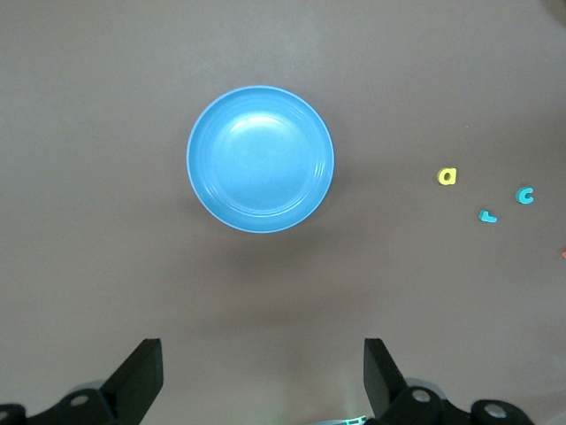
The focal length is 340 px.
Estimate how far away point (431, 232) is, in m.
0.526
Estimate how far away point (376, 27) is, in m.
0.440
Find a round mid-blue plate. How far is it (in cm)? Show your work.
Pixel: (260, 154)
Endpoints: (187, 159), (333, 159)
Size in pixels = 333 - 187 = 146 px
Physical size: about 19.6 cm
Distance = focal length * physical size / size in pixels = 340 * 19.6 / 146 = 45.6 cm
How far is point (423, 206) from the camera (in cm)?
51.4
